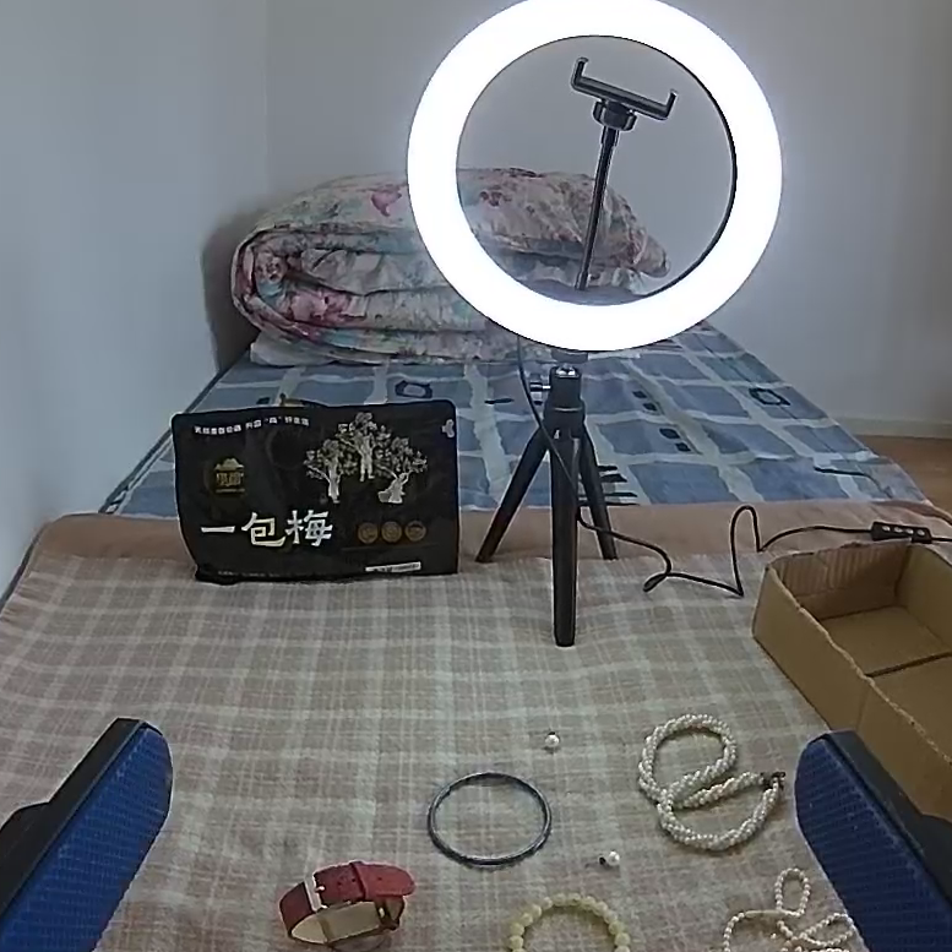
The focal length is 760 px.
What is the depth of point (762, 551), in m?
0.67
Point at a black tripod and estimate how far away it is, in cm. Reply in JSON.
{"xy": [564, 425], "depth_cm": 55.7}
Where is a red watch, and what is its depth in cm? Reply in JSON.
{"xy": [332, 907], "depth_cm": 29.6}
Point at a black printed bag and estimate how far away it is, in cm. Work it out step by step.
Position in the image: (290, 491)
Edge pixels: (178, 495), (457, 483)
Span in pixels = √((457 − 178)² + (495 − 483)²) = 279 px
Physical span ≈ 23.0 cm
Depth = focal length × physical span ÷ span in pixels = 760 × 23.0 ÷ 279 = 62.7 cm
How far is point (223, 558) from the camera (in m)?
0.60
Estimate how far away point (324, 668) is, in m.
0.52
